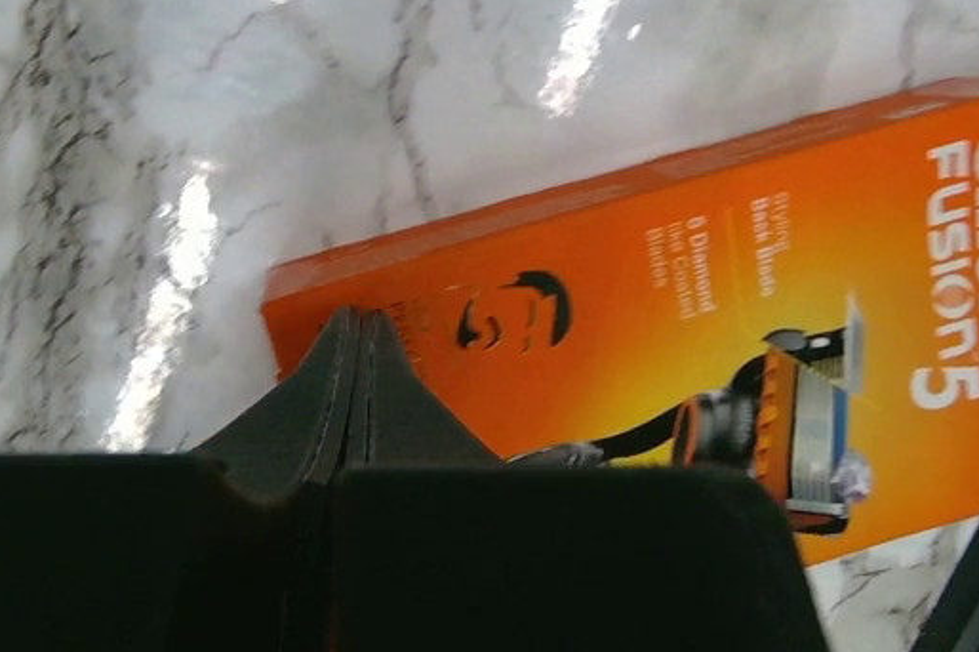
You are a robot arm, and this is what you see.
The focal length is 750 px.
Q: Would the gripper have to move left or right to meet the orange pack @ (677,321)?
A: right
